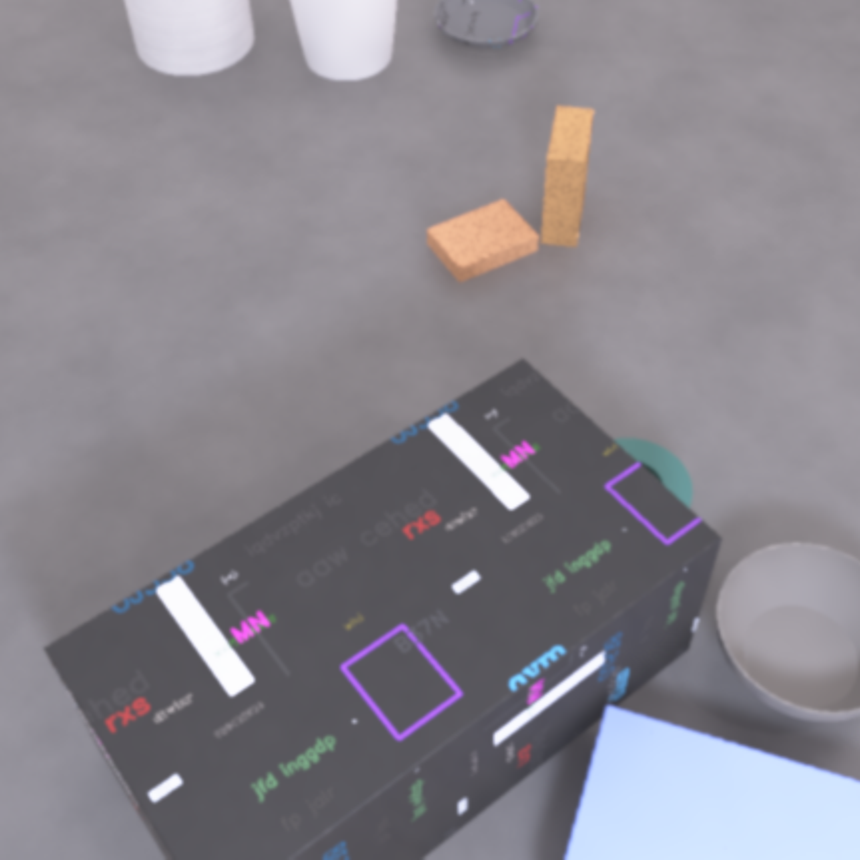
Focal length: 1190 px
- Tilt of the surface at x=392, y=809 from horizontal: 90°
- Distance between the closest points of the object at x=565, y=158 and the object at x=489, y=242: 0.5cm
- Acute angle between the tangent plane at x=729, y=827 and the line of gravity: 90°
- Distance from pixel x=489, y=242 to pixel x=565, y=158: 7.2cm
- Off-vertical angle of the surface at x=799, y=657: 90°
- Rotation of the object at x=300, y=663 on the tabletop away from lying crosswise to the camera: 37°
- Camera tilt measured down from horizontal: 52°
